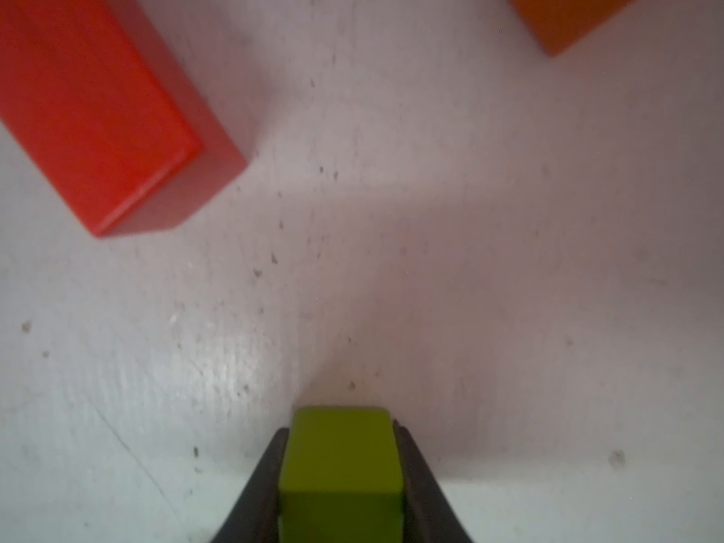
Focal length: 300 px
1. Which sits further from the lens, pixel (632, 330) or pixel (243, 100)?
Pixel (632, 330).
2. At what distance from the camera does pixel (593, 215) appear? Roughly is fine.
0.09 metres.
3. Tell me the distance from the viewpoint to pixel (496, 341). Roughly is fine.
0.10 metres.
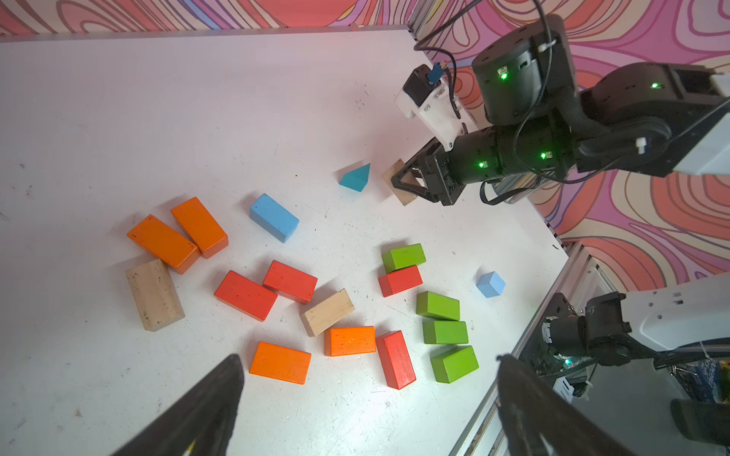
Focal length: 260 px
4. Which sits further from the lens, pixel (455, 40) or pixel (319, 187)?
Pixel (455, 40).
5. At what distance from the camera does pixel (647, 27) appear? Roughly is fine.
0.45 metres.
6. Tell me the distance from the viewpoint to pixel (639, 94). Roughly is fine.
0.20 metres.
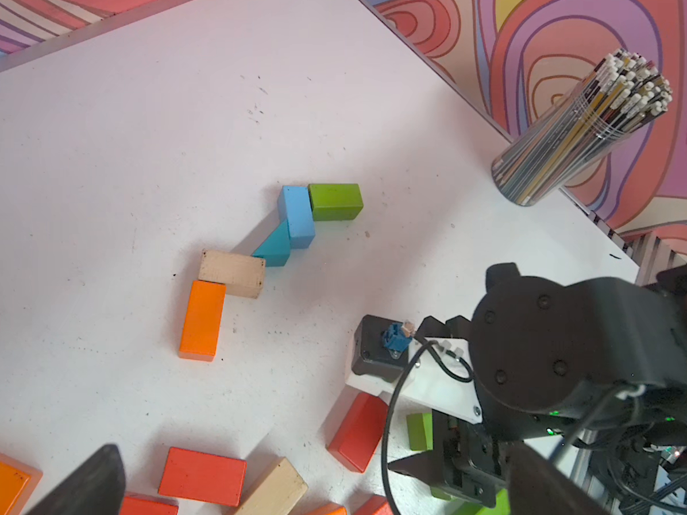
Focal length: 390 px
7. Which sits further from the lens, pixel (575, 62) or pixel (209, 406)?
Pixel (575, 62).
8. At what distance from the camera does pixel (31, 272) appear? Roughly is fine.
0.31 metres.
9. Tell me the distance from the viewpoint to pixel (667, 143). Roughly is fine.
0.58 metres.
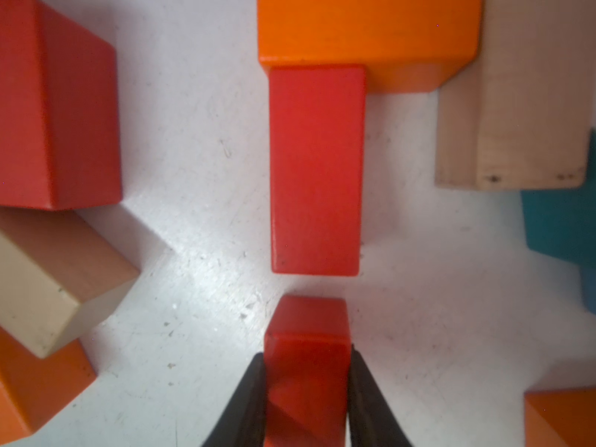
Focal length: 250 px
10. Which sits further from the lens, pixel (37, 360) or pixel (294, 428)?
Pixel (37, 360).
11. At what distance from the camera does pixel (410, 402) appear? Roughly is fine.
0.12 metres.
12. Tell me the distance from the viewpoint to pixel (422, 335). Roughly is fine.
0.11 metres.
